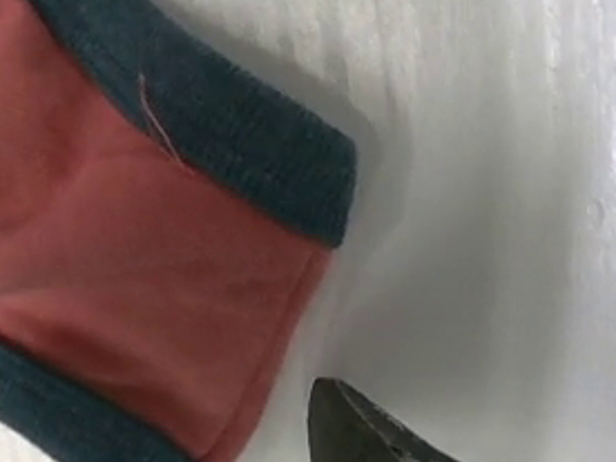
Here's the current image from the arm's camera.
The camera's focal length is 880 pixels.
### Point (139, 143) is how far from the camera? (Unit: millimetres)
about 146 millimetres

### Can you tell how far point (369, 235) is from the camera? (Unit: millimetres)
about 146 millimetres

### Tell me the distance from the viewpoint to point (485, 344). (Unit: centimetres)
about 14.6 centimetres

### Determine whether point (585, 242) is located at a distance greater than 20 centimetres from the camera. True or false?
false

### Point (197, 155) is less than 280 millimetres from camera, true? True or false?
true

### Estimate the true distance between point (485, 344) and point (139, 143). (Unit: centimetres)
about 6.5 centimetres

